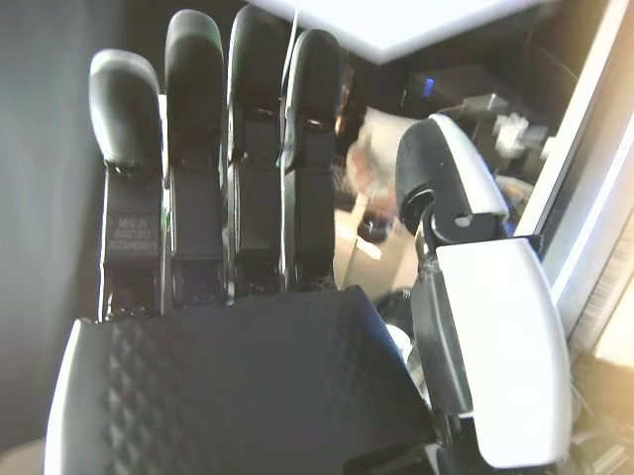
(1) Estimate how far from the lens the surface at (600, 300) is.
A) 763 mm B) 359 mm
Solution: B) 359 mm
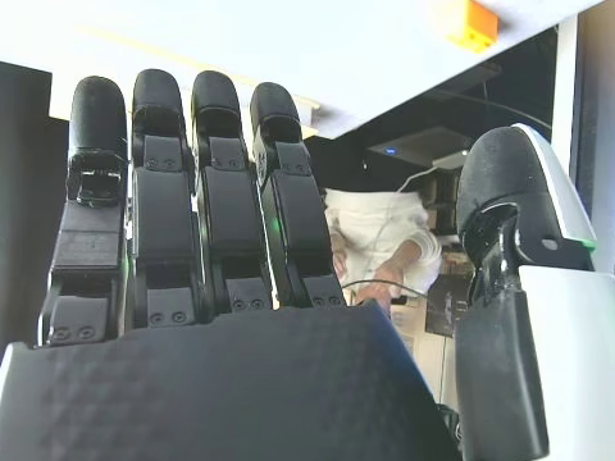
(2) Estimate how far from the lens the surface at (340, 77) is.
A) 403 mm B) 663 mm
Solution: A) 403 mm
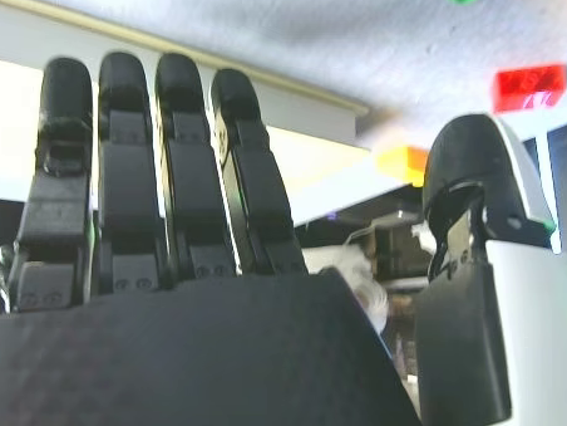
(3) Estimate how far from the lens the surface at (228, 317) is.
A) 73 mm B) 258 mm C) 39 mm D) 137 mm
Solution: A) 73 mm
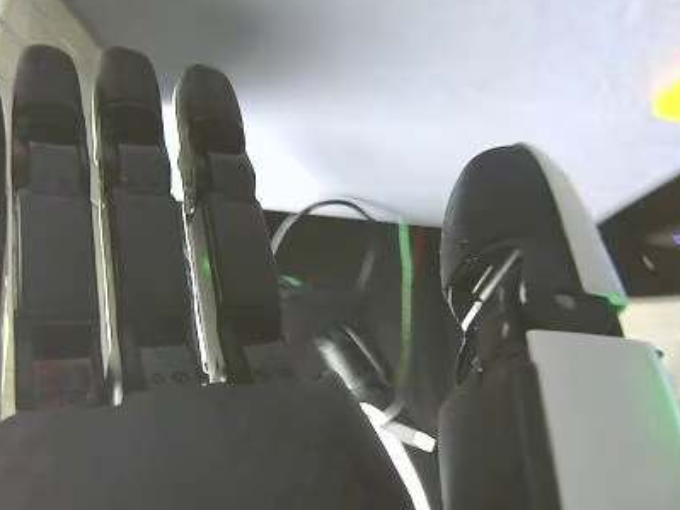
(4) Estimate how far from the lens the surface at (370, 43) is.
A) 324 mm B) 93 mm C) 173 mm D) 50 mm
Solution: A) 324 mm
